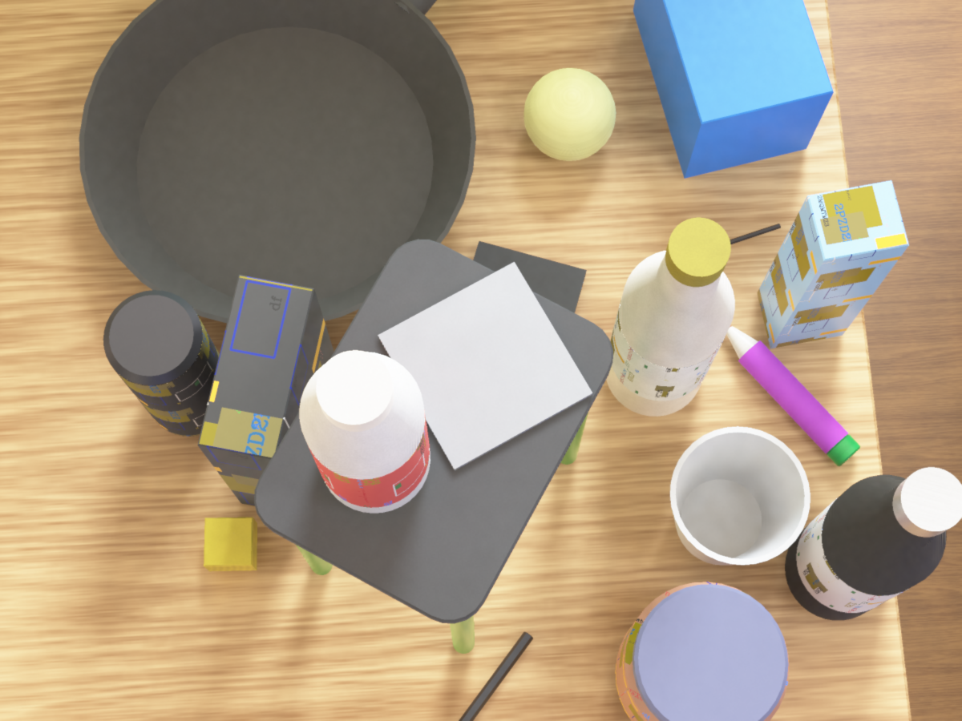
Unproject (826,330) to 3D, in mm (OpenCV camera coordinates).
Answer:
(207, -18, 1045)

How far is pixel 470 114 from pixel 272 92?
136 millimetres

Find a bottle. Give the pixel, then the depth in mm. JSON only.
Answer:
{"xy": [366, 430], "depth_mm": 696}

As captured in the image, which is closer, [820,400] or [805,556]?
[805,556]

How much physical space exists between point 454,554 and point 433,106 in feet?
1.24

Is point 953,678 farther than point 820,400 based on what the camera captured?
Yes

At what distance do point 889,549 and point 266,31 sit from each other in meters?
0.52

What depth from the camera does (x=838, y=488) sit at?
3.419ft

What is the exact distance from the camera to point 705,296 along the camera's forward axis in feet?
2.85

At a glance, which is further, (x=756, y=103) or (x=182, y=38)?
(x=182, y=38)

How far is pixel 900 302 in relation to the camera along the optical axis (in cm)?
191.6

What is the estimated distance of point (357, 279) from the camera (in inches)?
42.19

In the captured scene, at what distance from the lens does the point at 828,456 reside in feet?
3.41

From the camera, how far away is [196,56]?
1110 mm

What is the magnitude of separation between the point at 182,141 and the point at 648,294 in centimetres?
35.4

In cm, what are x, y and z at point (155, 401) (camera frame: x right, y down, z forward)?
(-18.0, 2.3, 96.2)

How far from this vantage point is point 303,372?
3.011ft

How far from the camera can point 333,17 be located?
1.11 m

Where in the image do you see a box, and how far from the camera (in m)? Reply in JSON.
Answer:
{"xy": [260, 377], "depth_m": 0.888}
